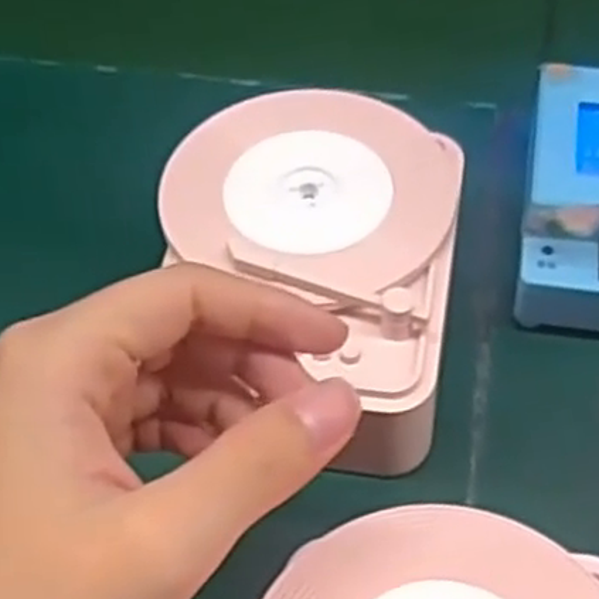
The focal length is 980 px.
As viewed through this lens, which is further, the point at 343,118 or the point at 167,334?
the point at 343,118

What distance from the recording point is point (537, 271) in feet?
1.127

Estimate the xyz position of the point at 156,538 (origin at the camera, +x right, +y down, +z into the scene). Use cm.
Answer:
(-2.8, 4.7, 19.1)

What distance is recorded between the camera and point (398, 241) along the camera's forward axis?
0.327 meters

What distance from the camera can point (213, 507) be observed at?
0.197 m

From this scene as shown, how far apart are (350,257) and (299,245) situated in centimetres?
2.2

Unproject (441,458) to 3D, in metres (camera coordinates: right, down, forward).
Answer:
(0.048, 0.054, 0.331)

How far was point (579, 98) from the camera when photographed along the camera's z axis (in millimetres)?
369

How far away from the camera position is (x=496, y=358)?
0.355 m

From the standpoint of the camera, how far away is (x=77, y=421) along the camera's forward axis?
20.4 centimetres

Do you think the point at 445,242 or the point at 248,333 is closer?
the point at 248,333

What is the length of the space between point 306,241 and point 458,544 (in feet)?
0.403

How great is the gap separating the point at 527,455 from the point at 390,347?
0.067 metres

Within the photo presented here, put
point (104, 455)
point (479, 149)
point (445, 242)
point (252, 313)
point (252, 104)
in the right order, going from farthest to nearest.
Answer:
point (479, 149) > point (252, 104) > point (445, 242) > point (252, 313) > point (104, 455)

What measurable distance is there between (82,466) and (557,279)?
0.652ft

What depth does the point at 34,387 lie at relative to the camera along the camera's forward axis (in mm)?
205

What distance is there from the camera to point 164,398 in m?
0.261

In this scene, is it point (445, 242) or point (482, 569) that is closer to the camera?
point (482, 569)

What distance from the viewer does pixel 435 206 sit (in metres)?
0.338

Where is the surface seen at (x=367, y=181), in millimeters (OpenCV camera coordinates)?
(24, -41, 348)

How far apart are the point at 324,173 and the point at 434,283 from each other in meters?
0.059

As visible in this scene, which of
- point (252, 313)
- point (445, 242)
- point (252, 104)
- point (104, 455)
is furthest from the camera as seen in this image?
point (252, 104)

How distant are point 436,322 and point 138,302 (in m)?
0.124
